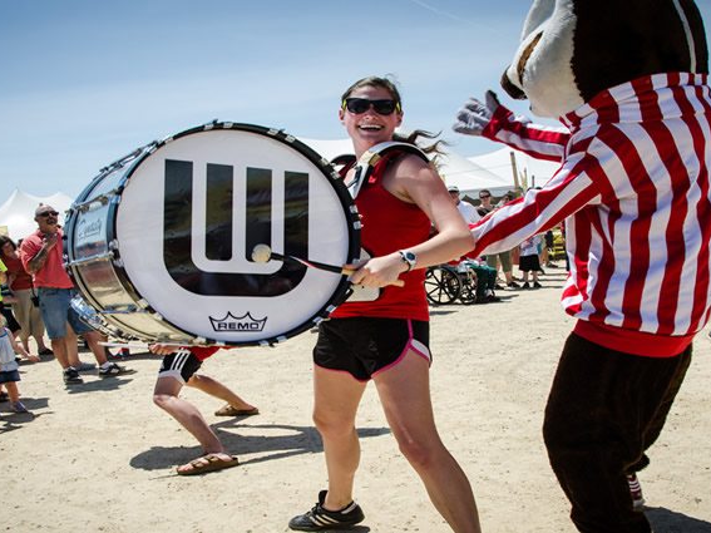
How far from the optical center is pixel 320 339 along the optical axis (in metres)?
2.91

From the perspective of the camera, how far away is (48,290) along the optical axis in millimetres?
7523

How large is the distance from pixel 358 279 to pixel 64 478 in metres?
3.17

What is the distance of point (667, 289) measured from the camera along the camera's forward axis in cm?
202

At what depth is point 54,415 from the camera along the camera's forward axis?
20.2 ft

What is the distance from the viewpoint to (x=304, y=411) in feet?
18.6

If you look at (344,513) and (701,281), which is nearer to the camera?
(701,281)

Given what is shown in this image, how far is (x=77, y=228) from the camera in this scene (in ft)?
8.24

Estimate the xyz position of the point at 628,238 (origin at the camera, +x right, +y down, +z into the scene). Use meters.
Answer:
(0.80, -0.08, 2.01)

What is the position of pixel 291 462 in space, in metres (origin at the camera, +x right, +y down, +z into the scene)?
(-0.41, 1.24, 4.37)

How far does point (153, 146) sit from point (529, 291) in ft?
39.6

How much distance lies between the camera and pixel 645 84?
203 cm

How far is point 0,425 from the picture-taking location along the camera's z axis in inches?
234

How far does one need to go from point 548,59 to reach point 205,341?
54.8 inches

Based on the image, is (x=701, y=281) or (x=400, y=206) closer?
(x=701, y=281)

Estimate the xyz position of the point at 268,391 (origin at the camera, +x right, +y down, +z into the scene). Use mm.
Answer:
(-807, 1169, 6429)

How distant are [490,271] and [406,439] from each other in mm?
9874

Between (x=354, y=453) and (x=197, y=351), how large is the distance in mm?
1843

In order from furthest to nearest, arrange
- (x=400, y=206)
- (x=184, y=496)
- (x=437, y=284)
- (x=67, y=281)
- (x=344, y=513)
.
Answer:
(x=437, y=284) → (x=67, y=281) → (x=184, y=496) → (x=344, y=513) → (x=400, y=206)

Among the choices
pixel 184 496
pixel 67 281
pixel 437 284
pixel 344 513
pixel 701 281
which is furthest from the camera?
pixel 437 284

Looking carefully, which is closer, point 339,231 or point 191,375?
point 339,231

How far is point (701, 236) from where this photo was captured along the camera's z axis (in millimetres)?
2025

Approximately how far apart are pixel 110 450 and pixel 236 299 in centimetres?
325
